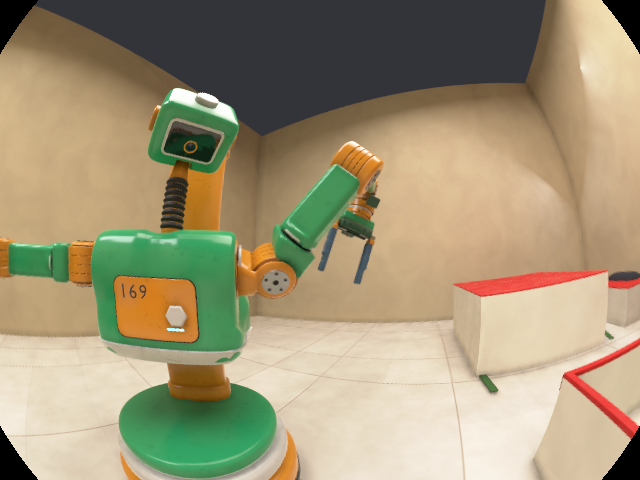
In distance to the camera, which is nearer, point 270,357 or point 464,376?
point 464,376

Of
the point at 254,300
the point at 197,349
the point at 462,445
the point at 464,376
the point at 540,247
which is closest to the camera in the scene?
the point at 197,349

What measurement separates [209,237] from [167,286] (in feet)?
0.301

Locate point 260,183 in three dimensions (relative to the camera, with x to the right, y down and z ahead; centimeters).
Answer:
(-82.3, -78.2, 294.6)

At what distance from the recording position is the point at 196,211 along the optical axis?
1.449 ft

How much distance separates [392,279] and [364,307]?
0.394 m

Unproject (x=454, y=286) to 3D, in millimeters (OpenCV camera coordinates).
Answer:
(978, 338, 1395)

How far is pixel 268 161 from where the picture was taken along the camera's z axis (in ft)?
9.659

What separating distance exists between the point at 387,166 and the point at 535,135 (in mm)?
1874

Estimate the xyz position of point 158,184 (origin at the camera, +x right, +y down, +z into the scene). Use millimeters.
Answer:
(-1470, -505, 1617)

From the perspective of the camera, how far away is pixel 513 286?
751 millimetres

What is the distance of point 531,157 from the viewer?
4.830 feet

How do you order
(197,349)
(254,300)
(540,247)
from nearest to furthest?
(197,349), (540,247), (254,300)

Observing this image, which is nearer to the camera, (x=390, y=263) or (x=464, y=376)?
(x=464, y=376)

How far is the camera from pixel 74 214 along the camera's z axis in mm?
893

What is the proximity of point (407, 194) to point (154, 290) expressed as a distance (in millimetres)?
2196

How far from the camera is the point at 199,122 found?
28.3cm

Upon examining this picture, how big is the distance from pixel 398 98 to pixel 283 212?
2026 mm

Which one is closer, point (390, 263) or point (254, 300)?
point (390, 263)

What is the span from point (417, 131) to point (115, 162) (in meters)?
2.937

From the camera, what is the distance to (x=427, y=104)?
80.76 inches

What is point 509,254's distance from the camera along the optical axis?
154.8 centimetres

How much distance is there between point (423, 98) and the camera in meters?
2.077
